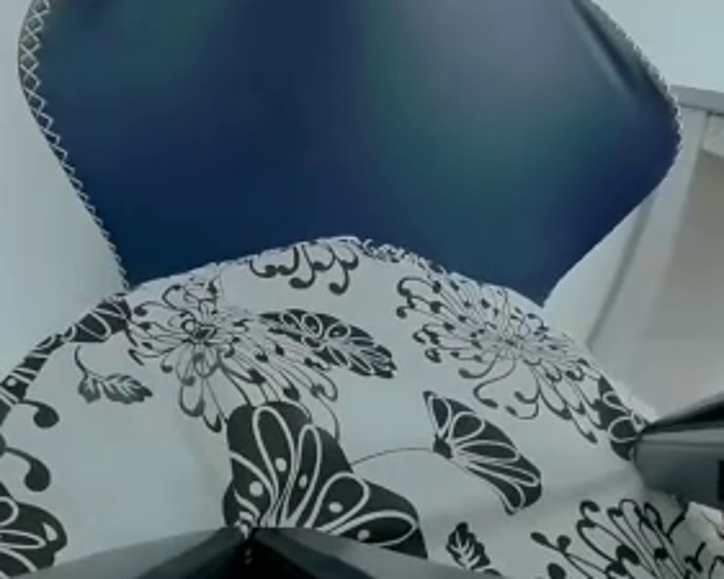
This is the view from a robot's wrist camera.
1. Tell me how far into the scene the spot at pixel (346, 132) sits, measured from the camera. Use inches.
Maybe 10.1 inches.
2. Estimate depth: the spot at pixel (581, 176). Use inches.
Depth: 12.6 inches.
3. distance the spot at pixel (300, 147) and the spot at pixel (346, 132)
Use inches.
1.3 inches or so.
4. Work out how far the spot at pixel (235, 142) is from the camera's viewpoint. Use inches.
Looks like 9.1 inches.
